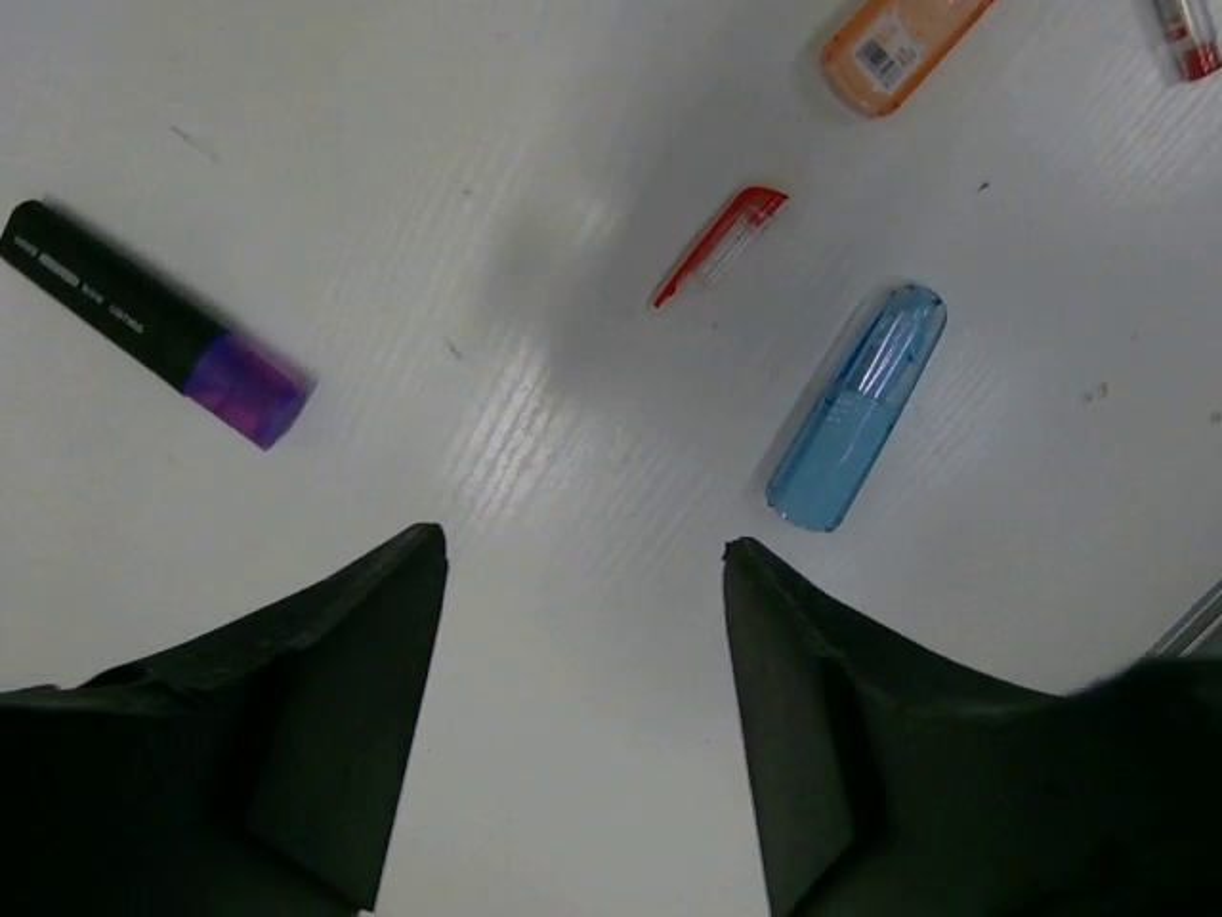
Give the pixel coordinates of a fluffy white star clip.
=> not in this picture
Report the longest visible dimension of the blue cap @ (860,407). Measure in centimeters. Just the number.
=> 8
Give the pixel coordinates of the orange cap.
=> (896,42)
How far does the camera sit from the small red clip, in centimeters? Just the number.
=> 24
